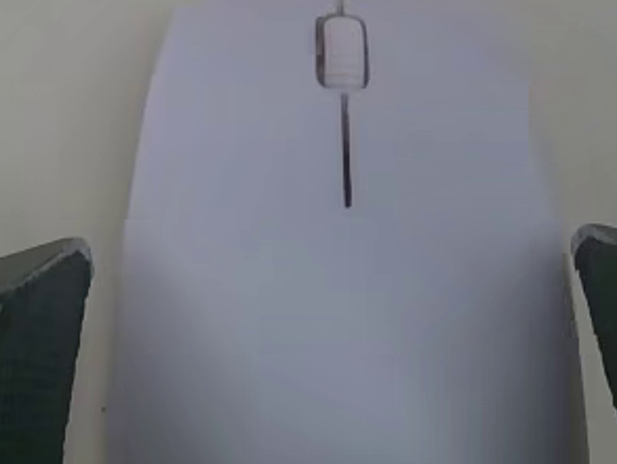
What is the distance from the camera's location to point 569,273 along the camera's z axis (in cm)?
10.7

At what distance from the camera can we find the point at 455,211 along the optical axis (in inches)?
4.09

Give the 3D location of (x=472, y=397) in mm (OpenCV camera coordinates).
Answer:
(17, 17, 91)

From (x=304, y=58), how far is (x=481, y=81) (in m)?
0.025

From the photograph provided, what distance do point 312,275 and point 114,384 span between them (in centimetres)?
2.6

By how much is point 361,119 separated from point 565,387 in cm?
4.1

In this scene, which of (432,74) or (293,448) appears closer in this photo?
(293,448)

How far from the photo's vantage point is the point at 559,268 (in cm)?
10.5

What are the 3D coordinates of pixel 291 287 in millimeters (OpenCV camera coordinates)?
(-2, 6, 95)

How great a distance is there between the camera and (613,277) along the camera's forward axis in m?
0.090

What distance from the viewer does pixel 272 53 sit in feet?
0.386

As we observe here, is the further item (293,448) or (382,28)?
(382,28)

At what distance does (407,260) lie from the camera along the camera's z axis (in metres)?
0.099

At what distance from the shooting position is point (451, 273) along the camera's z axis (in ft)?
0.324

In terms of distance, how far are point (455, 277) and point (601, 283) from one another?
0.052 ft

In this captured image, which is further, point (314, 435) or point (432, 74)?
point (432, 74)

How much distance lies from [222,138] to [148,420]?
0.124ft

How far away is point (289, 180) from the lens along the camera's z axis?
10.4 cm

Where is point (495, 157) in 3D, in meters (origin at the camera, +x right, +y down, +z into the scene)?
(0.024, -0.010, 0.110)

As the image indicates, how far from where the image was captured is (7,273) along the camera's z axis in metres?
0.079

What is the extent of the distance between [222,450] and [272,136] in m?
0.041
